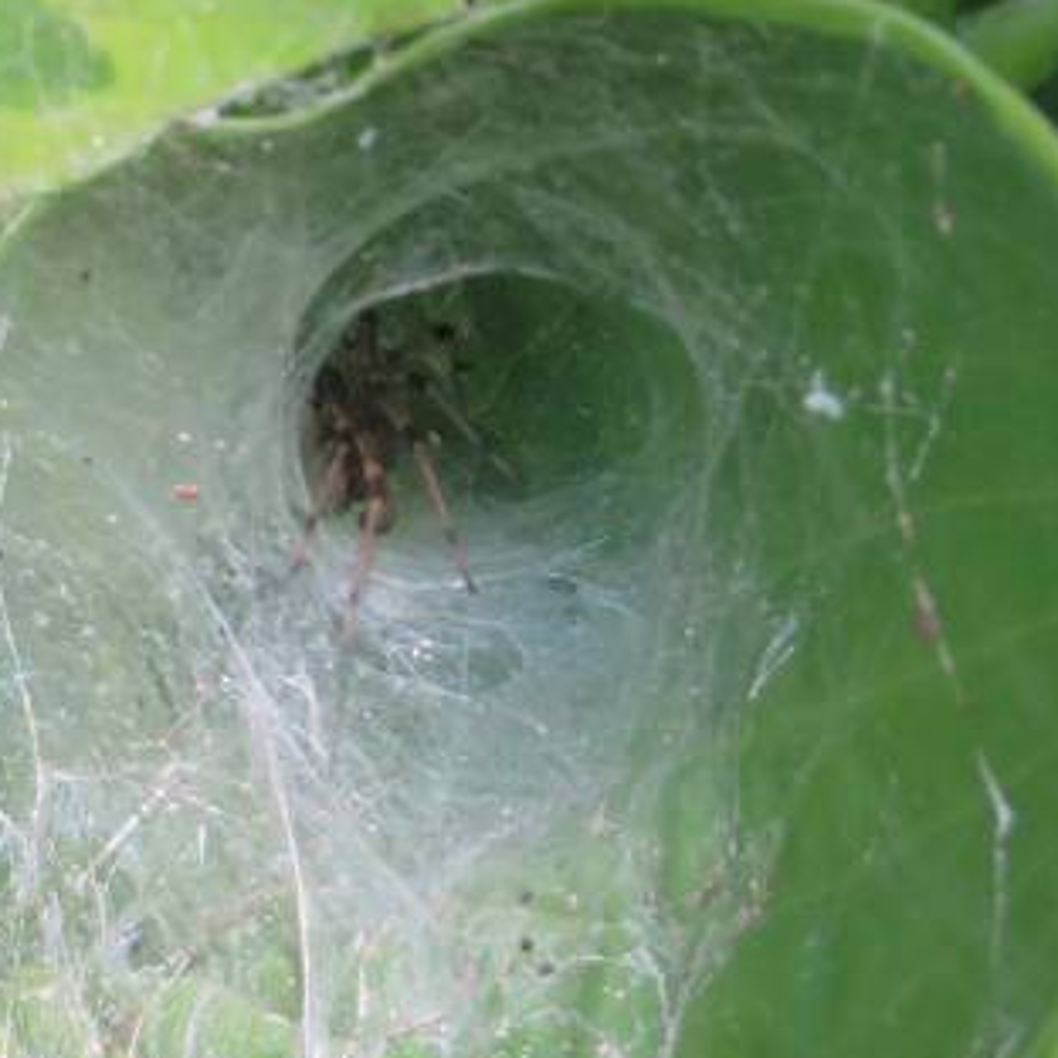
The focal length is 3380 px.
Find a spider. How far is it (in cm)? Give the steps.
Position in the image: (371, 449)
Edges: (350, 635), (367, 313)
Size in pixels = √((367 - 350)² + (635 - 313)²) = 322 px
True size ≈ 2.8 cm
Depth = focal length × true size / size in pixels = 3380 × 2.8 / 322 = 29.4 cm
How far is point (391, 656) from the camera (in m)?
0.29
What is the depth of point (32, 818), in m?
0.30
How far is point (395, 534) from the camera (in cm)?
29.4
